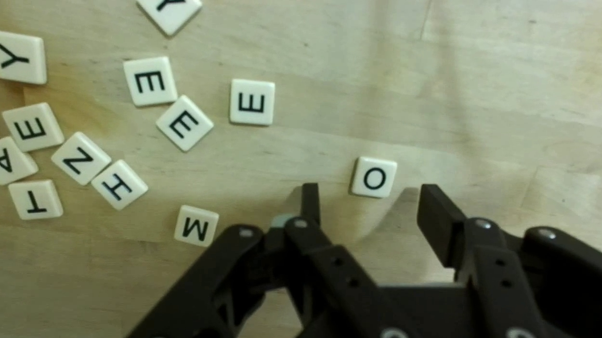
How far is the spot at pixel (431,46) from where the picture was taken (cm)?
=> 15.3
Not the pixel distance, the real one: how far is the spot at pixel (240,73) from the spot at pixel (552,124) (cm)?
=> 14.7
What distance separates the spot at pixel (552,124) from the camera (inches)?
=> 6.6
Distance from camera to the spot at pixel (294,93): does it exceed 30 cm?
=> no
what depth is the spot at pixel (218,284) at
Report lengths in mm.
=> 93
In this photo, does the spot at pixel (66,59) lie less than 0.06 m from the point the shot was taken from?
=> no
